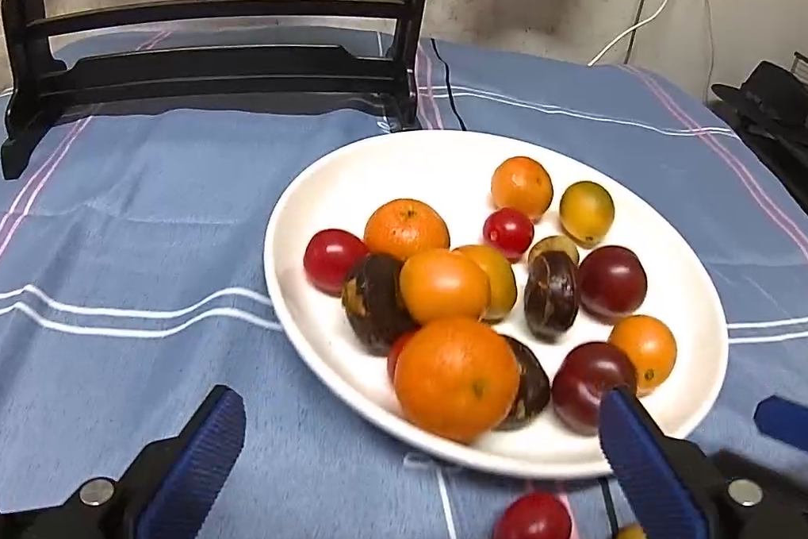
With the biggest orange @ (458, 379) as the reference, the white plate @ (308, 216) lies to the left in the picture.
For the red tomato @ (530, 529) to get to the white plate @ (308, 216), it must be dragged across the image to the left.
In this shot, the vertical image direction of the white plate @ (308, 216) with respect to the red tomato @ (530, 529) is up.
